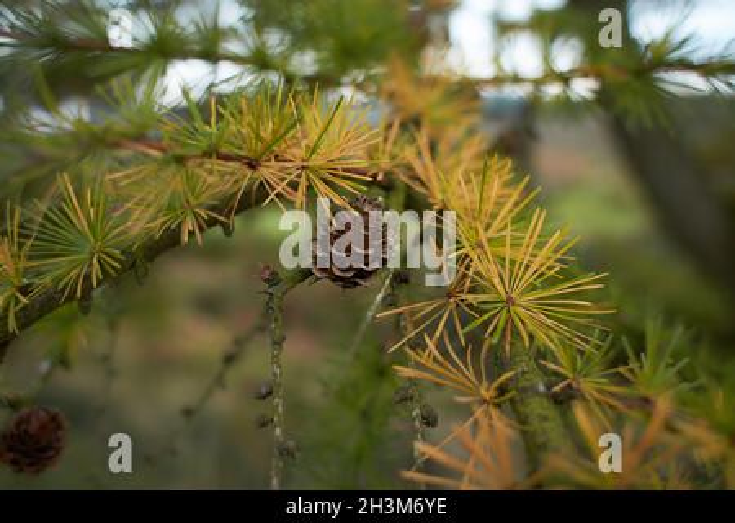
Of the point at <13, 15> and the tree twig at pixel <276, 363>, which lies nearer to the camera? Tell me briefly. The tree twig at pixel <276, 363> is closer.
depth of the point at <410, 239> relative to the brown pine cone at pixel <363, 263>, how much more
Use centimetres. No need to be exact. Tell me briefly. I'd say 6 cm.
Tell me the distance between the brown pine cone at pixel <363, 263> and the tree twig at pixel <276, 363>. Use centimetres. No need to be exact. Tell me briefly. 5 cm or so.
